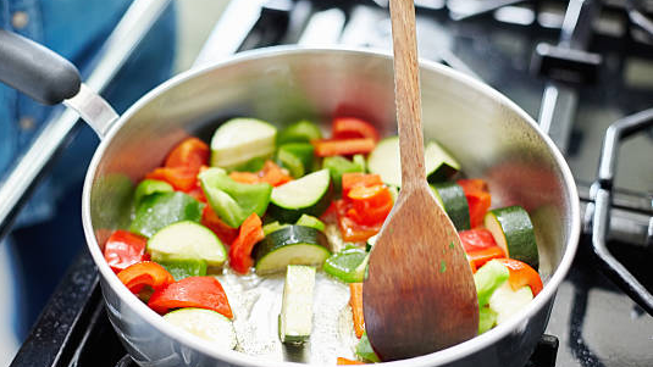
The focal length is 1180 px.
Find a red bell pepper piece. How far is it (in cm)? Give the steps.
Pixel: (192, 296)
Edges: (150, 298), (226, 295)
Span in the image = sqrt((226 - 150)^2 + (298 - 295)^2) = 76 px
Physical span: about 4.2 cm
Depth = focal length * physical span / span in the image = 1180 * 4.2 / 76 = 65.2 cm
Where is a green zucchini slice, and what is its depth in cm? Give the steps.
Pixel: (297, 304)
Edges: (293, 343), (302, 265)
Span in the image = sqrt((302 - 293)^2 + (343 - 265)^2) = 79 px
Physical span: about 4.3 cm
Depth = focal length * physical span / span in the image = 1180 * 4.3 / 79 = 64.2 cm
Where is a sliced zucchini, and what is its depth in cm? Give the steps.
Pixel: (187, 244)
Edges: (148, 240), (223, 248)
Span in the image = sqrt((223 - 148)^2 + (248 - 240)^2) = 75 px
Physical span: about 4.5 cm
Depth = focal length * physical span / span in the image = 1180 * 4.5 / 75 = 70.8 cm
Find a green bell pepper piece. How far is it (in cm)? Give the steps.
Pixel: (164, 212)
Edges: (129, 224), (203, 204)
Span in the image = sqrt((203 - 129)^2 + (224 - 204)^2) = 77 px
Physical span: about 4.6 cm
Depth = focal length * physical span / span in the image = 1180 * 4.6 / 77 = 70.5 cm
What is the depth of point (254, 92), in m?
0.775
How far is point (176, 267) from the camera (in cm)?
68.4
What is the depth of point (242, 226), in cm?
70.5
